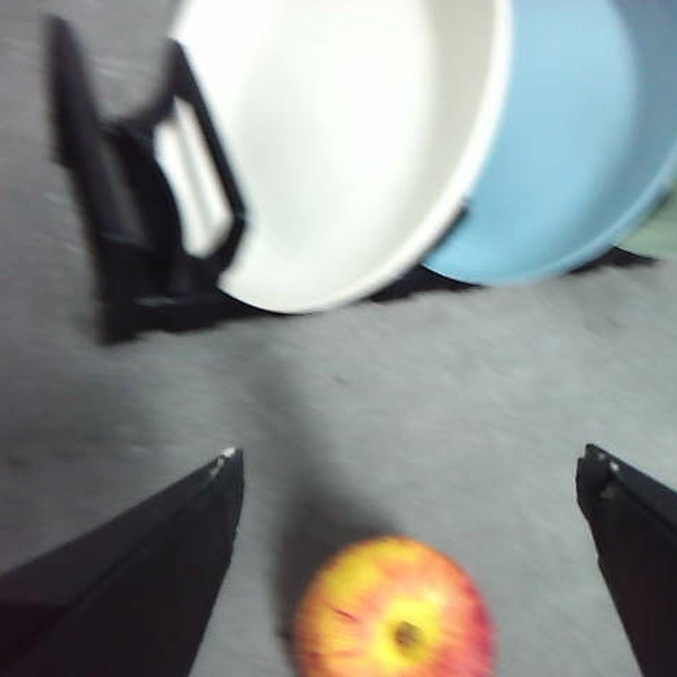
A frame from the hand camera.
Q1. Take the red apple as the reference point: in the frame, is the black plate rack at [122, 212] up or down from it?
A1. Up.

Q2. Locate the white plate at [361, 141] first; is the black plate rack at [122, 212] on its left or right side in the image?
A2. Left.

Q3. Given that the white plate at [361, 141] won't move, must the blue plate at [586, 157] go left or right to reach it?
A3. Left.

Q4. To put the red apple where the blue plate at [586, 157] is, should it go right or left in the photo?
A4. Right.

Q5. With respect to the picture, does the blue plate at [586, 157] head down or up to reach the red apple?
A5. Down.

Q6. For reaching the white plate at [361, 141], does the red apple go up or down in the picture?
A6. Up.

